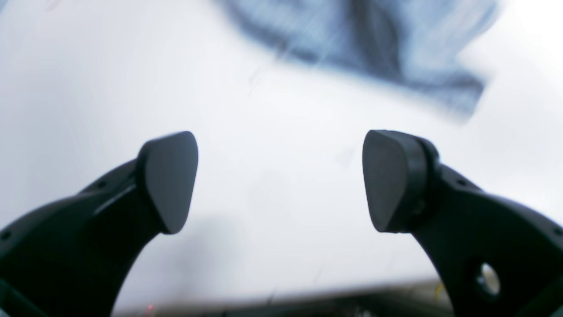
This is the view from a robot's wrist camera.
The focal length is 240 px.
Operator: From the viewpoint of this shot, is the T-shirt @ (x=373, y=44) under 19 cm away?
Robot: No
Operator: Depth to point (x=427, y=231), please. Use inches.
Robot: 3.0
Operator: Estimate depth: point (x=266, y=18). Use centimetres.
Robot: 27.3
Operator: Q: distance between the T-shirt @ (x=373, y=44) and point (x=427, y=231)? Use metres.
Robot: 0.245
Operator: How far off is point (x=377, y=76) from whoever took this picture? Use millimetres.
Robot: 253
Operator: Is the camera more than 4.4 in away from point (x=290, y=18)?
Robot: Yes
